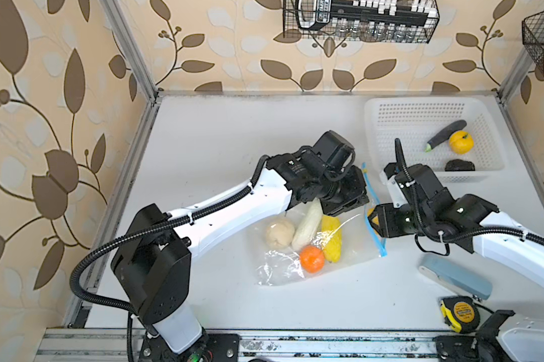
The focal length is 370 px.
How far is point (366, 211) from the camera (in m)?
0.790
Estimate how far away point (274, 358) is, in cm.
77.0
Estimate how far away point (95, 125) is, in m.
0.969
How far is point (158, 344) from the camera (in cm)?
76.1
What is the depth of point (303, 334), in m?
0.786
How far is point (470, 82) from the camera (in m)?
1.238
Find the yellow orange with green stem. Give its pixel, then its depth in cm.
(461, 142), 102.5 cm
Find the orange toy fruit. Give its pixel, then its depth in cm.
(312, 258), 83.6 cm
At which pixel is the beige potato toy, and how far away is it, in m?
(280, 234), 0.871 m
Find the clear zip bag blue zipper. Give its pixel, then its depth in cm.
(305, 243), 87.8 cm
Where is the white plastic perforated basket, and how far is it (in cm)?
(430, 132), 112.0 cm
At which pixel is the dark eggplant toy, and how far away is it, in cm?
(453, 165), 99.2 cm
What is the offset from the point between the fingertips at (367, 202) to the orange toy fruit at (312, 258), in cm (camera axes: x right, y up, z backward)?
-11.6, -13.2, -3.9
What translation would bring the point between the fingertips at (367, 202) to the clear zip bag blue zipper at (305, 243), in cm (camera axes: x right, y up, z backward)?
-13.2, -11.1, -8.1
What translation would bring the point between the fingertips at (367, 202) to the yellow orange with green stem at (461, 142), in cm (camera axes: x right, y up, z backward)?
30.0, 12.3, -22.9
